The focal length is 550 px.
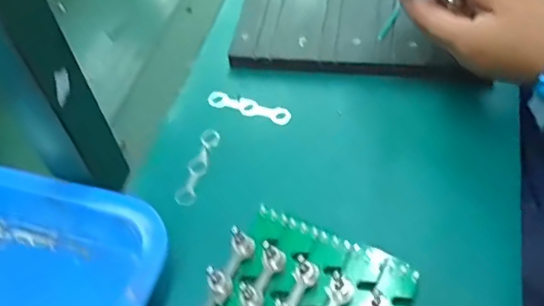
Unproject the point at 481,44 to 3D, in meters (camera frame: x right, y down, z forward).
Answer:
(0.155, -0.081, 0.406)

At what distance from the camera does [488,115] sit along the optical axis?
471 millimetres

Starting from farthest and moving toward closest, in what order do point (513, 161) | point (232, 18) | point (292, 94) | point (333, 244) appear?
1. point (232, 18)
2. point (292, 94)
3. point (513, 161)
4. point (333, 244)

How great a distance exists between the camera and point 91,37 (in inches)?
23.67

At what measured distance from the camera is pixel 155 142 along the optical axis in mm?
494

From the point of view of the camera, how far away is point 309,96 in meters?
0.505

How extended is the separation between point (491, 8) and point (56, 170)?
1.162 ft

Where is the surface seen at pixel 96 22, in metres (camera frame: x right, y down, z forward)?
(-0.197, -0.146, 0.616)

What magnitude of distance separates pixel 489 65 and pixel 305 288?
216 mm

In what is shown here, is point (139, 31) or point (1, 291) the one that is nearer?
point (1, 291)

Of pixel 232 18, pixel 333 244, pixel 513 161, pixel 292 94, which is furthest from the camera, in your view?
pixel 232 18

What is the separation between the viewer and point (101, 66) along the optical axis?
57.4 centimetres

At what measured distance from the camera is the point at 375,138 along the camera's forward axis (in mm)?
485

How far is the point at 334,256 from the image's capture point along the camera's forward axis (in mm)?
393

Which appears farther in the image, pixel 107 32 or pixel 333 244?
pixel 107 32

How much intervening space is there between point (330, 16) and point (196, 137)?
0.191m

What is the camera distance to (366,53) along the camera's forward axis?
52.4 cm

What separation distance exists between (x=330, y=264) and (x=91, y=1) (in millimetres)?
437

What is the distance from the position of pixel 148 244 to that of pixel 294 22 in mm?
291

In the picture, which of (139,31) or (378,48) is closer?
(378,48)

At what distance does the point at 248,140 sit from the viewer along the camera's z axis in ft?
1.619

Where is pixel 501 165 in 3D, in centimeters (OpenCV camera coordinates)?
(18.5, 1.0, 44.1)

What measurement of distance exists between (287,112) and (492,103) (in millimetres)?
181
